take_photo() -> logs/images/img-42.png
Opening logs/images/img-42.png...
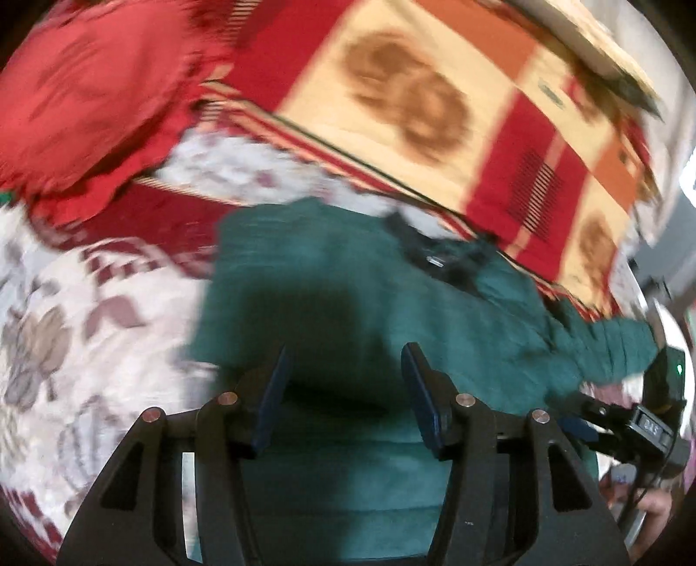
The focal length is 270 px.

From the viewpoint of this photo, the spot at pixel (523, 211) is 358 millimetres away.
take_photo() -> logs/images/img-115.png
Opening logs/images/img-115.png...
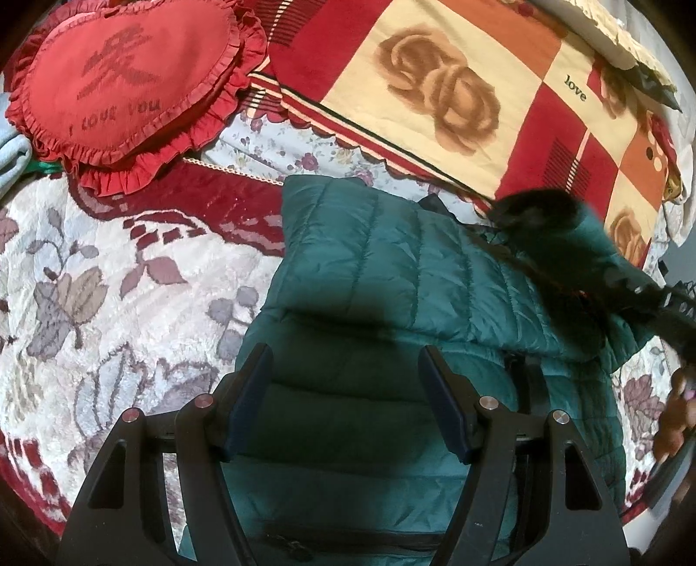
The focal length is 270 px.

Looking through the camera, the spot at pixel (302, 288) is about 184 millimetres away.
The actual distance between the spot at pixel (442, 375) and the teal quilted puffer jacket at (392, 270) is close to 117 millimetres.
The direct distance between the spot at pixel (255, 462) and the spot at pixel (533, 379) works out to 225 millimetres.
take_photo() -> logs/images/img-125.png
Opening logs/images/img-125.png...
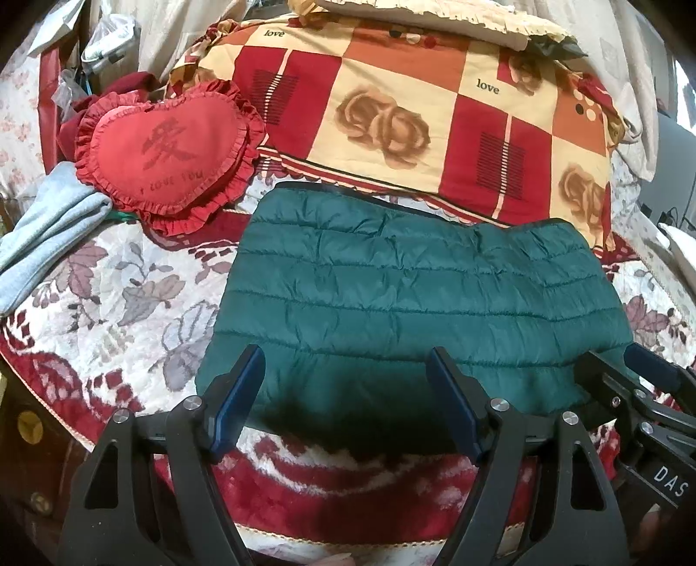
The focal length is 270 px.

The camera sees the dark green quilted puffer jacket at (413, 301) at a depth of 200 millimetres.
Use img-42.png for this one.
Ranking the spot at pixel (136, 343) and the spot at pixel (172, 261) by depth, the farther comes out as the spot at pixel (172, 261).
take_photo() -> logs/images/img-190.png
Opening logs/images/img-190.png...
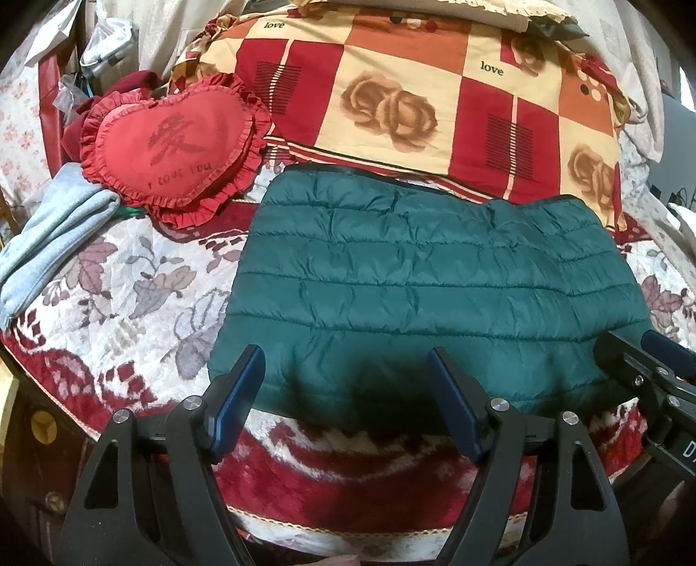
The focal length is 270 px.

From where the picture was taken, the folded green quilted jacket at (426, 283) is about 191 millimetres away.
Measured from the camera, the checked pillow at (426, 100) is 445 millimetres away.
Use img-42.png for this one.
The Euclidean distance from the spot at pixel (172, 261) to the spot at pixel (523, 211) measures 497 millimetres.
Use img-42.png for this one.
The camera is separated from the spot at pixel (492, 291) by 339 millimetres.
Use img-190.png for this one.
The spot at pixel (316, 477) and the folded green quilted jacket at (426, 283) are 175 millimetres apart.
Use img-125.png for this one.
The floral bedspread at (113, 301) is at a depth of 324 millimetres.
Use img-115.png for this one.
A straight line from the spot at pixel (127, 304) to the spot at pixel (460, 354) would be 287 millimetres long.
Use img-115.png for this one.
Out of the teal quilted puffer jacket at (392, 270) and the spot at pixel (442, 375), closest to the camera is the spot at pixel (442, 375).
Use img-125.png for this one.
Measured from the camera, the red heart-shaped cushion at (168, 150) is 404 millimetres away.
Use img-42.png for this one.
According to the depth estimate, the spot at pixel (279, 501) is 113 millimetres from the camera.
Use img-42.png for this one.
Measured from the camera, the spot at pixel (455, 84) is 277 millimetres away.
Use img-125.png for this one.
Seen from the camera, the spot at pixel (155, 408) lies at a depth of 208 millimetres.
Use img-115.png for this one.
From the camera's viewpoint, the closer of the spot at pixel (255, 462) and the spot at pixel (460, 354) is the spot at pixel (255, 462).
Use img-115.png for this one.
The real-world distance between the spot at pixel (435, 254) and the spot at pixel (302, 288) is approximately 115 millimetres.
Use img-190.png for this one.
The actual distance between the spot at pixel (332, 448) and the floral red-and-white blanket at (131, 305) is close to 374 millimetres.
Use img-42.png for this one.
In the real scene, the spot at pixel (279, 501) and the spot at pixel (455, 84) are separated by 479 millimetres, point to point.
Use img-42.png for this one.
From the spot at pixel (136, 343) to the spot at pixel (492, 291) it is 418 millimetres.
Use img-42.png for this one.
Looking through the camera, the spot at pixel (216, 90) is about 253 millimetres away.
